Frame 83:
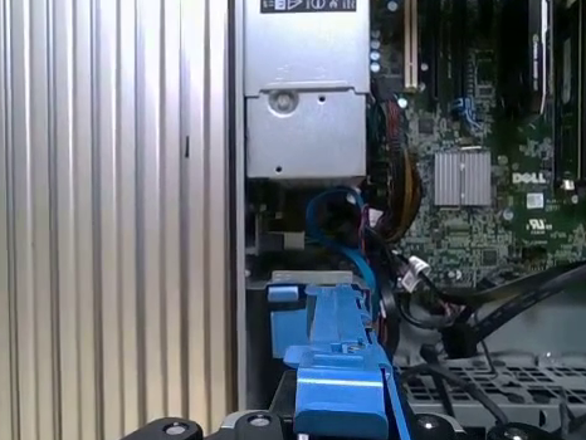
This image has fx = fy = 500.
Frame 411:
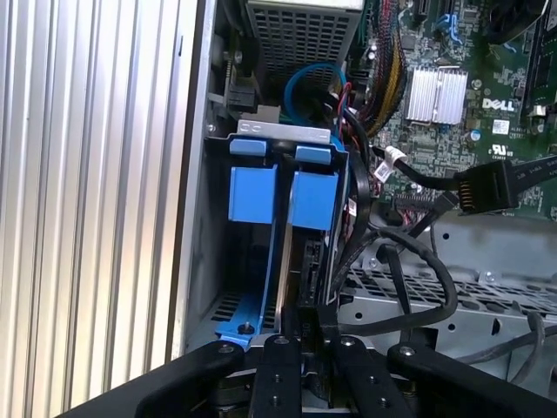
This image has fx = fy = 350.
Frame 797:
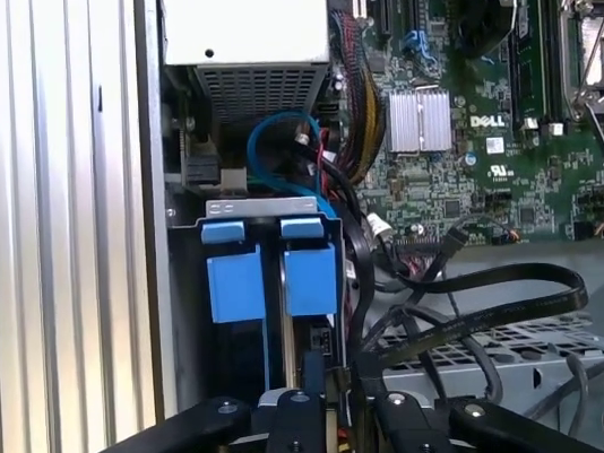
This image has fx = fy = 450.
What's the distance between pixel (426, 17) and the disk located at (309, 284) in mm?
243 millimetres.
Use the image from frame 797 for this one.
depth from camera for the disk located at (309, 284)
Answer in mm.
178 millimetres.
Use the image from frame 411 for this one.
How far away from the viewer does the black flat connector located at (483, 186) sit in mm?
99 millimetres.
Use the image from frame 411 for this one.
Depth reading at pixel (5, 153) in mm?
324 millimetres.
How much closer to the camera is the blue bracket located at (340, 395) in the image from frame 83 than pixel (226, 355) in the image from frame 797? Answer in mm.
192 millimetres.
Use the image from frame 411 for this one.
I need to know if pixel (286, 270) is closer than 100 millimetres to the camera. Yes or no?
No.
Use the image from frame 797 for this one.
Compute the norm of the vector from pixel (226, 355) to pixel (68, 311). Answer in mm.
119 millimetres.
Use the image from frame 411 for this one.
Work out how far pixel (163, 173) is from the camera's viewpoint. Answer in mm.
322 millimetres.
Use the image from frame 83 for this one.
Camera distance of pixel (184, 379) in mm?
431 millimetres.
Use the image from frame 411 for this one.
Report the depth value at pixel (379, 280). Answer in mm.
273 millimetres.
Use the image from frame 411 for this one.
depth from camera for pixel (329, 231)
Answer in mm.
169 millimetres.
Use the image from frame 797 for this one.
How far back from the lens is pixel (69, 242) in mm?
317 millimetres.
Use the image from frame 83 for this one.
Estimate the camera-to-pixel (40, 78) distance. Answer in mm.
438 millimetres.
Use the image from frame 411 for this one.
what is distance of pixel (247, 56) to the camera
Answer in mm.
183 millimetres.
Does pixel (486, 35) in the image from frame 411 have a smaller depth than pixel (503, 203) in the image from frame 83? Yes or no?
Yes.
